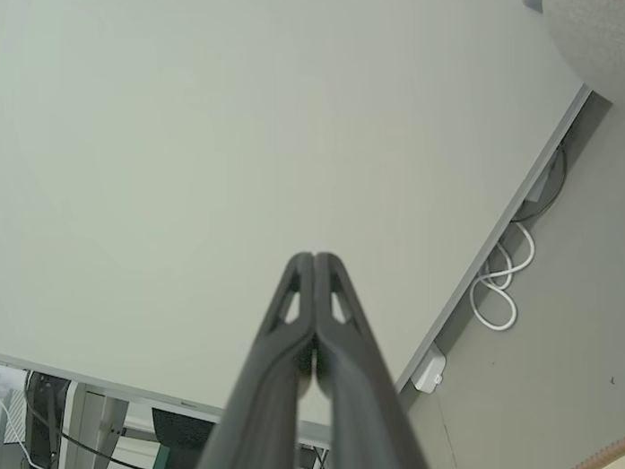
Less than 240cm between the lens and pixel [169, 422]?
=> Yep.
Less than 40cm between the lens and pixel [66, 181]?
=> Nope.
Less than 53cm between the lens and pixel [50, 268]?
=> Nope.
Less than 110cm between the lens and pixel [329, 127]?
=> Yep.
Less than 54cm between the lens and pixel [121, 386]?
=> Nope.
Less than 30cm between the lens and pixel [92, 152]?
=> Nope.
